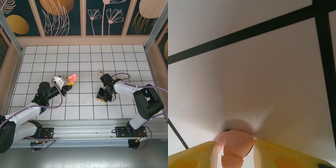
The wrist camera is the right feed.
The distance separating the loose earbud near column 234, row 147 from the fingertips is 4 mm.
